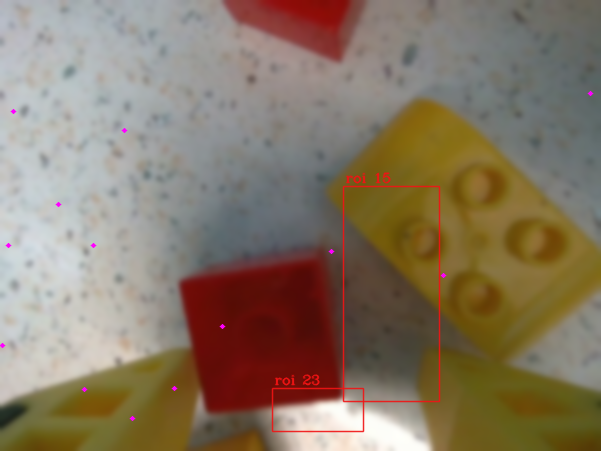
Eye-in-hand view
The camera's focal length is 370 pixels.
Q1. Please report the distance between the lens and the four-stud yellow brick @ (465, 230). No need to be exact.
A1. It's about 76mm away.

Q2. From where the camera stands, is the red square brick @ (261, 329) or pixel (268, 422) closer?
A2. The nearer one is the red square brick @ (261, 329).

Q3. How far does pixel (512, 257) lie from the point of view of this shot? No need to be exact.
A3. Around 76mm.

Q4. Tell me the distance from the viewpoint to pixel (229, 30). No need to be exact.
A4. Roughly 98mm from the viewpoint.

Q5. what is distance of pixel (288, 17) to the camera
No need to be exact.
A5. It's roughly 81mm from the lens.

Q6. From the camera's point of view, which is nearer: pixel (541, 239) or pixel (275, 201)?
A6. Pixel (541, 239) is closer.

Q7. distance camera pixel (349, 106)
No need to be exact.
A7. Approximately 95mm.

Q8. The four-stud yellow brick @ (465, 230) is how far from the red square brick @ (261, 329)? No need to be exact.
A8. Around 48mm, point to point.

